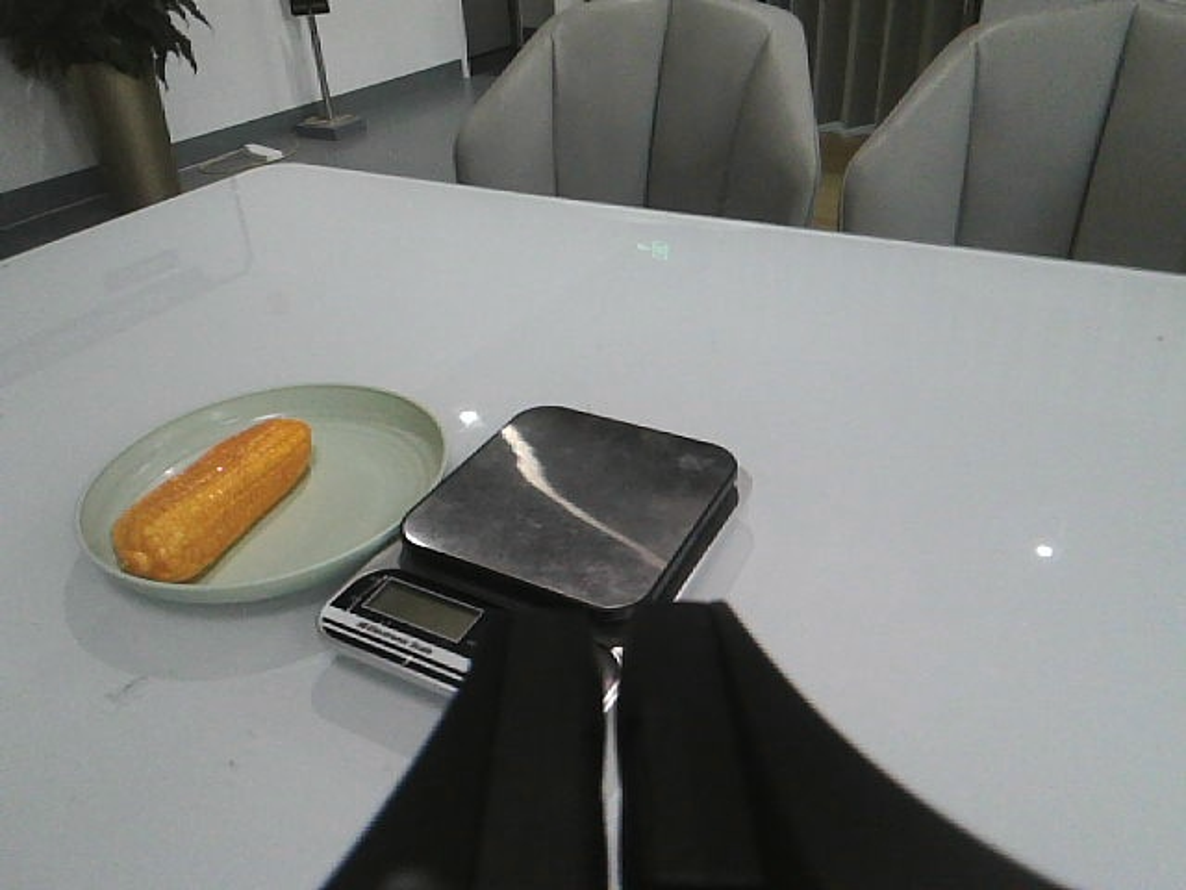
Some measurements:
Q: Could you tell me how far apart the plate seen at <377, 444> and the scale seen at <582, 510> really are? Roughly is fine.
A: around 18 cm
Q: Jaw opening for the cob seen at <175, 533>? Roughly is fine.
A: around 5 cm
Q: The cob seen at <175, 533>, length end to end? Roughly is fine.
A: around 12 cm
